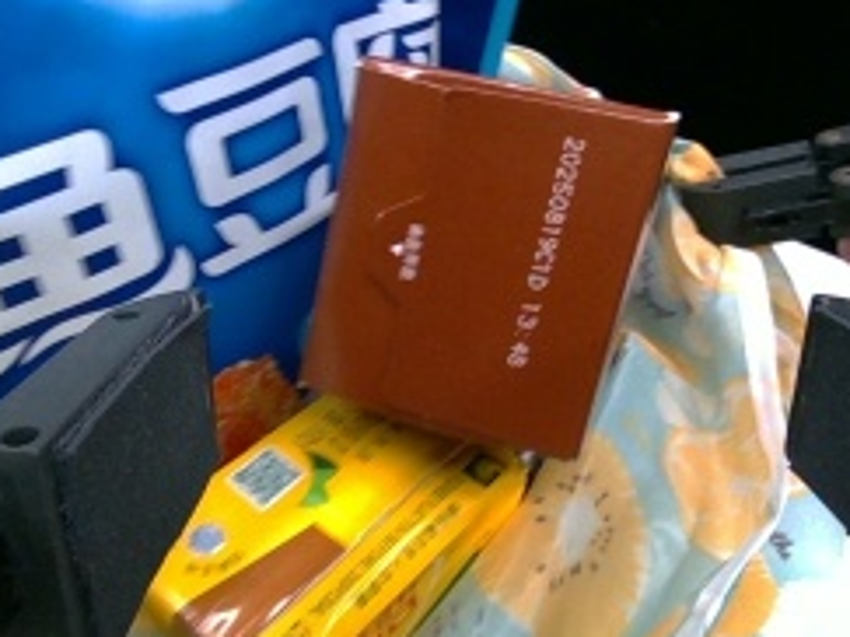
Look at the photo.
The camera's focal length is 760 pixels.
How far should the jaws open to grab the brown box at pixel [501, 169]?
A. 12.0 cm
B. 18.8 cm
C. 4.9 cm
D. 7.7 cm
C. 4.9 cm
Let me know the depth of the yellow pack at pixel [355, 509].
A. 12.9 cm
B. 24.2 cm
A. 12.9 cm
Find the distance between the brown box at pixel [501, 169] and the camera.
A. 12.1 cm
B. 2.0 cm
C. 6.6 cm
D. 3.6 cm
A. 12.1 cm
